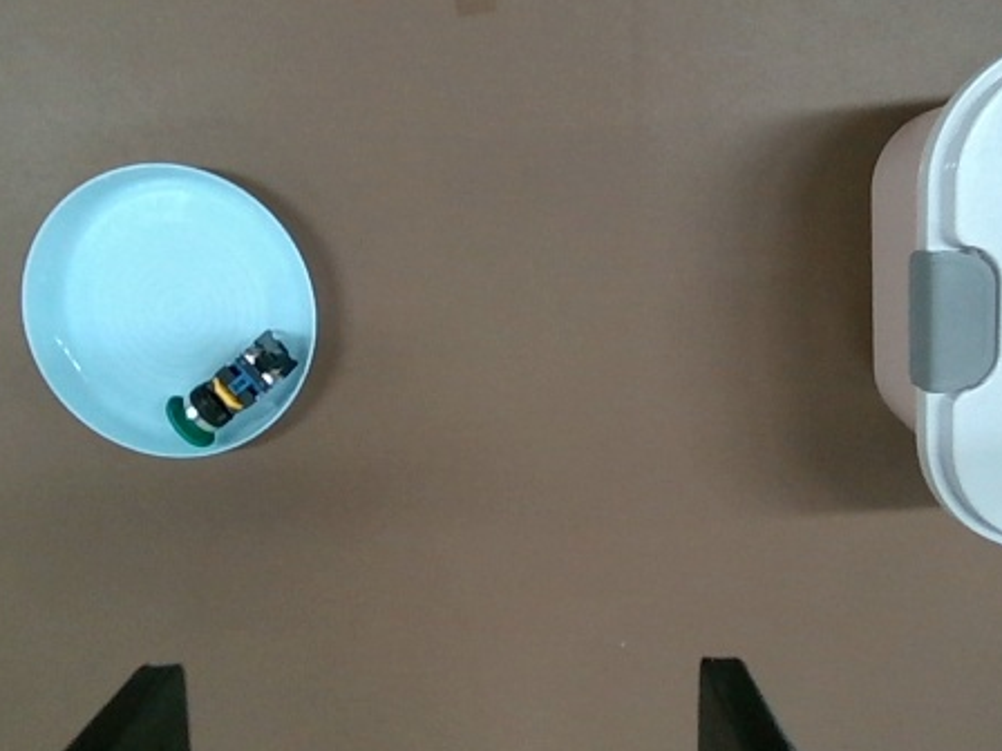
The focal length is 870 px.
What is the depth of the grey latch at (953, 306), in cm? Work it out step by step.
Physical size: about 6.3 cm
Edge pixels: (953, 251), (953, 392)
Apparent size = 392 - 251 = 141 px
Distance from the camera = focal length * physical size / apparent size = 870 * 6.3 / 141 = 38.9 cm
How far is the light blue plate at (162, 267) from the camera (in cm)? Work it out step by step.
Physical size: about 18.4 cm
Edge pixels: (33, 242), (303, 377)
Apparent size = sqrt((303 - 33)^2 + (377 - 242)^2) = 302 px
Distance from the camera = focal length * physical size / apparent size = 870 * 18.4 / 302 = 53.0 cm
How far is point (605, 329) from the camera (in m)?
0.55
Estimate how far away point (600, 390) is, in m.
0.55
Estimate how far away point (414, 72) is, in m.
0.52
